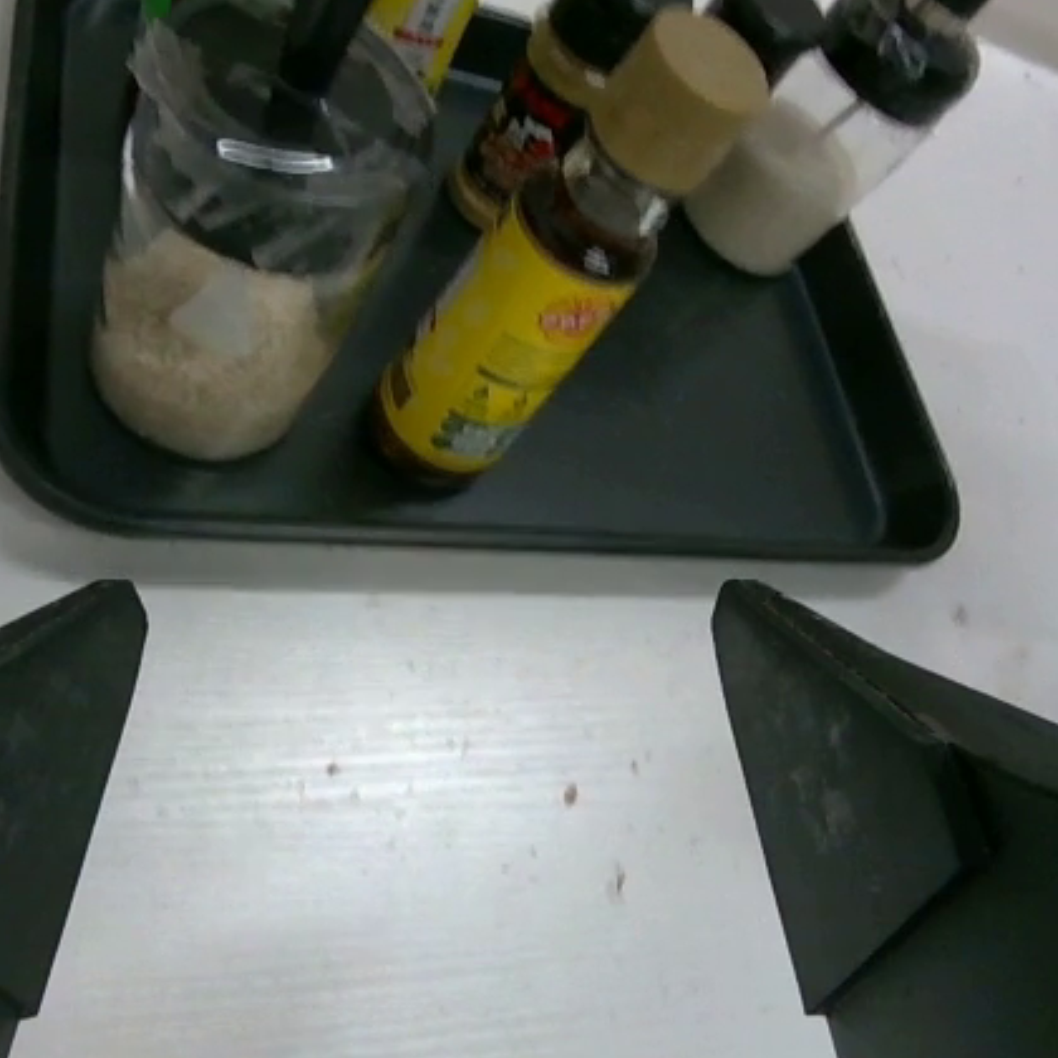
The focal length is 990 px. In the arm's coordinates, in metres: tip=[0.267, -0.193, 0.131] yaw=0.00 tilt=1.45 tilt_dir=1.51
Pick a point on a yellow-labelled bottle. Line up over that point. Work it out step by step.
Yellow-labelled bottle: pixel (570, 248)
Where the gripper would land: (227, 793)
Gap right in the image ≈ 0.037 m
Gap up in the image ≈ 0.100 m
Image right, in the arm's axes = (cos(yaw), sin(yaw)) = (cos(0.00), sin(0.00)) = (1.000, 0.000)
Image up, in the arm's axes = (-sin(yaw), cos(yaw)) = (0.000, 1.000)
Move = gap right × image right + gap up × image up = 0.037 × (1.000, 0.000) + 0.100 × (0.000, 1.000) = (0.037, 0.100) m
Target = tip + move = (0.267, -0.193) + (0.037, 0.100) = (0.304, -0.093) m
Distance to move = √(0.037² + 0.100²) = 0.107 m
Lined up before the move (within 0.02 m)? 0.107 ≥ 0.02, so no
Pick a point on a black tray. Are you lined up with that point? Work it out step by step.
Black tray: pixel (744, 419)
Where the gripper would land: (227, 793)
Gap right in the image ≈ 0.179 m
Gap up in the image ≈ 0.162 m
Image right, in the arm's axes = (cos(yaw), sin(yaw)) = (cos(0.00), sin(0.00)) = (1.000, 0.000)
Image up, in the arm's axes = (-sin(yaw), cos(yaw)) = (0.000, 1.000)
Move = gap right × image right + gap up × image up = 0.179 × (1.000, 0.000) + 0.162 × (0.000, 1.000) = (0.179, 0.162) m
Target = tip + move = (0.267, -0.193) + (0.179, 0.162) = (0.446, -0.031) m
Distance to move = √(0.179² + 0.162²) = 0.241 m
Lined up (within 0.02 m)? 0.241 ≥ 0.02, so no
